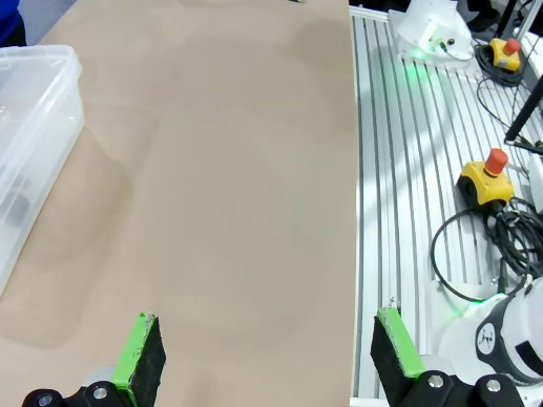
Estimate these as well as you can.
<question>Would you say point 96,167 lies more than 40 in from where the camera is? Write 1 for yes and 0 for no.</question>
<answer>0</answer>
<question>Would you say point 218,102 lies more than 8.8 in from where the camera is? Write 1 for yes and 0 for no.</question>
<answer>1</answer>
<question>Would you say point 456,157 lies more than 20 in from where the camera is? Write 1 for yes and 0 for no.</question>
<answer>1</answer>
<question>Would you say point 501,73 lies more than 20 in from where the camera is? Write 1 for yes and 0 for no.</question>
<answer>1</answer>
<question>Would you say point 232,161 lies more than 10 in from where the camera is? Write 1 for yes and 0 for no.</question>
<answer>1</answer>
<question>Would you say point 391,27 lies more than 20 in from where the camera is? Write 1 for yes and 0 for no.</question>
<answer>1</answer>
